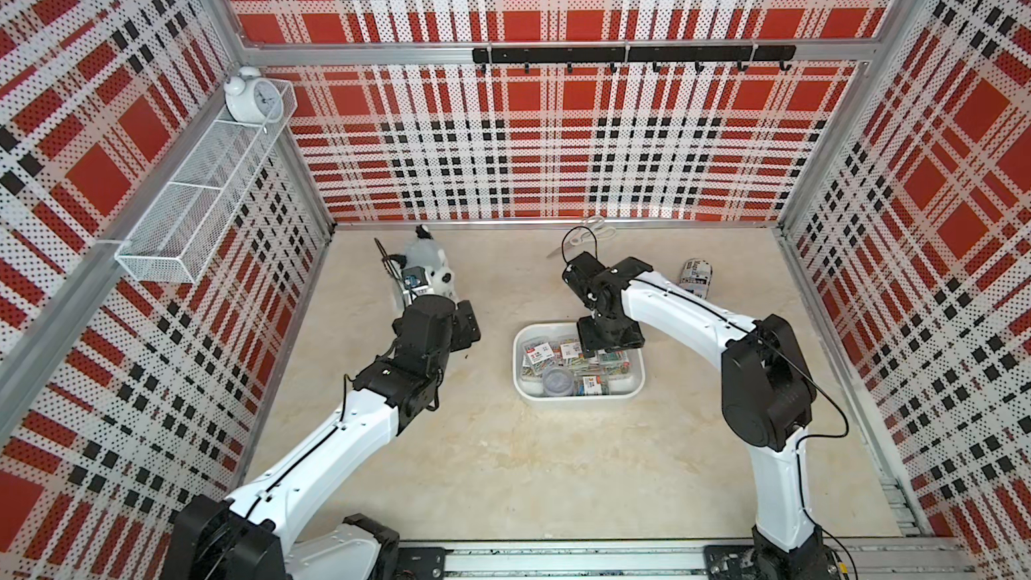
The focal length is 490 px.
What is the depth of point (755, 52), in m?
0.901
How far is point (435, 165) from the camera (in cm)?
115.5
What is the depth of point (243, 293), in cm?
94.3
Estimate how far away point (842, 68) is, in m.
0.965
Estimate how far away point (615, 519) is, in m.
0.801
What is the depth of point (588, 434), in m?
0.897
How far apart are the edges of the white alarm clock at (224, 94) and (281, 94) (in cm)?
8.9
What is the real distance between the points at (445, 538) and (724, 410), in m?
0.505
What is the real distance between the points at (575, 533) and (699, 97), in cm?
87.1
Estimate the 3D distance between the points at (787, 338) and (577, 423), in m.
0.466
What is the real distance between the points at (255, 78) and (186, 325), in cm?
43.2
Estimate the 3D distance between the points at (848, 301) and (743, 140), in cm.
42.1
